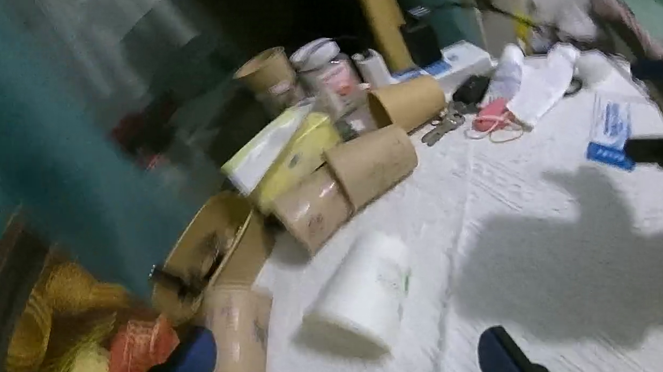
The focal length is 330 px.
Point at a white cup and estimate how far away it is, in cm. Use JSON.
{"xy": [365, 293], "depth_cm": 22.4}
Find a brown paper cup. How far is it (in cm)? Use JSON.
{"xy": [239, 334], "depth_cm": 26.8}
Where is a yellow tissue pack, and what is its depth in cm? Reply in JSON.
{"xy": [280, 150], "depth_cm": 34.2}
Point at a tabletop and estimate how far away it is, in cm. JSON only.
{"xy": [536, 299], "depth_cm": 22.0}
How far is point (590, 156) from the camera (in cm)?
25.8
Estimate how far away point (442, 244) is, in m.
0.287
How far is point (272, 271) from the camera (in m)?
0.366
